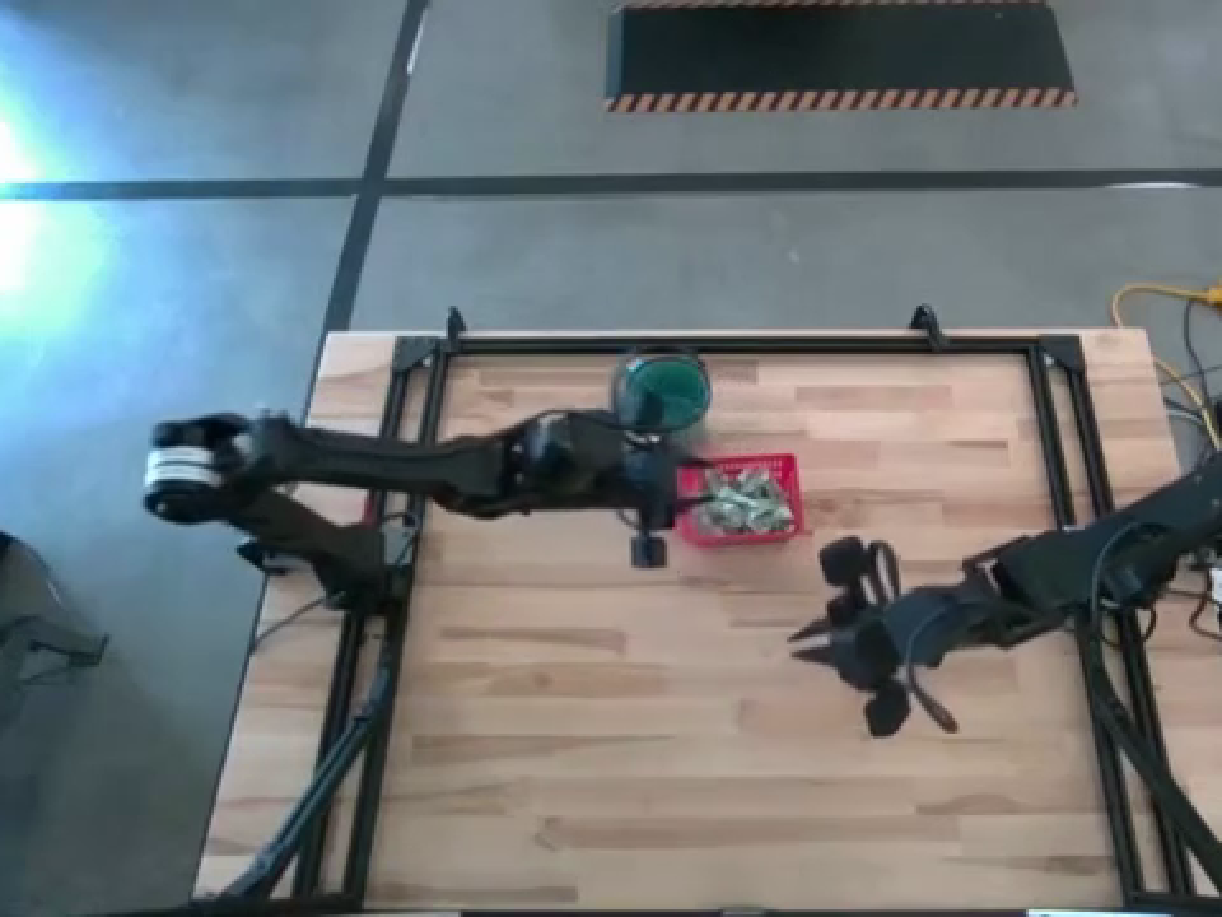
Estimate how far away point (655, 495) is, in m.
0.784
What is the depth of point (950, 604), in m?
0.646
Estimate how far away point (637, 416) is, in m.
0.854
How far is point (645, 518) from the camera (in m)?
0.856
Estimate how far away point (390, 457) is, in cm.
72.4
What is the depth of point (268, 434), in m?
0.677
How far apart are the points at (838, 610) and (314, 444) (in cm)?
49.3
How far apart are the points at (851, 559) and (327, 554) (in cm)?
54.5
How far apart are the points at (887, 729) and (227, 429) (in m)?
0.652
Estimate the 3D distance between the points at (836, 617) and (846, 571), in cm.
4.9
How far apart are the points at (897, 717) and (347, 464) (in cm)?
54.6
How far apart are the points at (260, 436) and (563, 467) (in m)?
0.251
